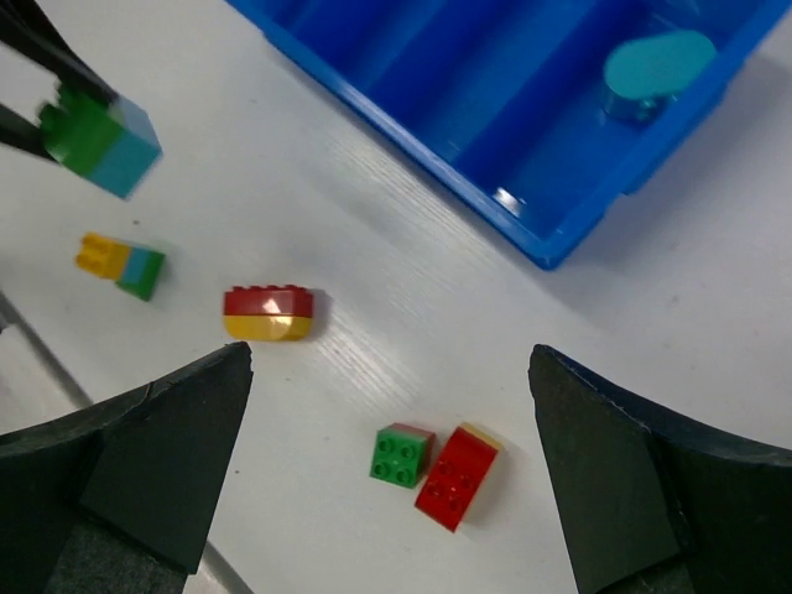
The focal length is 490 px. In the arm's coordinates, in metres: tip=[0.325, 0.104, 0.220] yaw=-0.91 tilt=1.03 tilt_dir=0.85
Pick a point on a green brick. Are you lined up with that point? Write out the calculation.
Green brick: at (402, 448)
Where the gripper would land if lowered vertically: (489, 355)
Offset right in the picture ≈ -0.053 m
Offset up in the picture ≈ -0.061 m
Picture right, in the arm's axes = (cos(yaw), sin(yaw)) = (cos(-0.91), sin(-0.91)) = (0.614, -0.790)
Picture up, in the arm's axes = (-sin(yaw), cos(yaw)) = (0.790, 0.614)
Move = offset right × picture right + offset up × picture up = -0.053 × (0.614, -0.790) + (-0.061) × (0.790, 0.614) = (-0.081, 0.004) m
Target = tip + move = (0.325, 0.104) + (-0.081, 0.004) = (0.244, 0.108) m
Distance to move = √((-0.081)² + 0.004²) = 0.081 m
Lined up (within 0.02 m)? 0.081 ≥ 0.02, so no
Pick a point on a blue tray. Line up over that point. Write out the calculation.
Blue tray: at (485, 87)
Where the gripper would land if lowered vertically: (489, 355)
Offset right in the picture ≈ 0.002 m
Offset up in the picture ≈ 0.201 m
Picture right, in the arm's axes = (cos(yaw), sin(yaw)) = (cos(-0.91), sin(-0.91)) = (0.614, -0.790)
Picture up, in the arm's axes = (-sin(yaw), cos(yaw)) = (0.790, 0.614)
Move = offset right × picture right + offset up × picture up = 0.002 × (0.614, -0.790) + 0.201 × (0.790, 0.614) = (0.160, 0.122) m
Target = tip + move = (0.325, 0.104) + (0.160, 0.122) = (0.485, 0.226) m
Distance to move = √(0.160² + 0.122²) = 0.201 m
Lined up already (within 0.02 m)? 0.201 ≥ 0.02, so no
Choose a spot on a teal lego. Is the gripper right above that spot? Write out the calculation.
Teal lego: at (650, 71)
Where the gripper would land if lowered vertically: (489, 355)
Offset right in the picture ≈ 0.108 m
Offset up in the picture ≈ 0.175 m
Picture right, in the arm's axes = (cos(yaw), sin(yaw)) = (cos(-0.91), sin(-0.91)) = (0.614, -0.790)
Picture up, in the arm's axes = (-sin(yaw), cos(yaw)) = (0.790, 0.614)
Move = offset right × picture right + offset up × picture up = 0.108 × (0.614, -0.790) + 0.175 × (0.790, 0.614) = (0.205, 0.022) m
Target = tip + move = (0.325, 0.104) + (0.205, 0.022) = (0.530, 0.126) m
Distance to move = √(0.205² + 0.022²) = 0.206 m
Lined up (within 0.02 m)? 0.206 ≥ 0.02, so no
